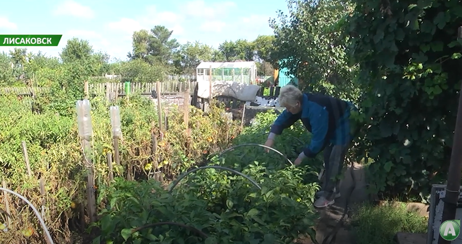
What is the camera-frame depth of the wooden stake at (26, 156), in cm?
383.2
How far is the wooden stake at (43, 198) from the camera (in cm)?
339.5
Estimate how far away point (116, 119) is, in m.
4.516
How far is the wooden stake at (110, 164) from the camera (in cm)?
434.8
